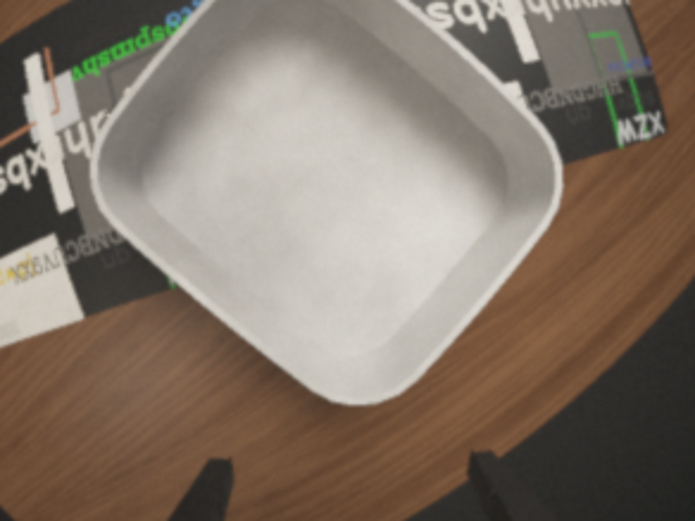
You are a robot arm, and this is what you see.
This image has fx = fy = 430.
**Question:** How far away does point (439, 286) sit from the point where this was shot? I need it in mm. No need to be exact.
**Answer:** Point (439, 286) lies at roughly 276 mm from the camera.

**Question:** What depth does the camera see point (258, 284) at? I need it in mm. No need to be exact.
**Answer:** The camera is separated from point (258, 284) by 270 mm.

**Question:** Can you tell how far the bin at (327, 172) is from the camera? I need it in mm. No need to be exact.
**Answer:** The bin at (327, 172) is at a depth of 263 mm.

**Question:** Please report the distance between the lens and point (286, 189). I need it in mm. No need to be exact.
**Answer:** In camera coordinates, point (286, 189) has a depth of 262 mm.

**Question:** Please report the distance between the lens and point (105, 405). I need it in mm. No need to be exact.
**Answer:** The estimated depth of point (105, 405) from the camera is 279 mm.

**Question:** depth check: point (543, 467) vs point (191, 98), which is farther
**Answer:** As for point (543, 467) and point (191, 98), the farther away is point (543, 467).

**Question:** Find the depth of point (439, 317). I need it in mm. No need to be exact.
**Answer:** The camera sees point (439, 317) at a depth of 244 mm.

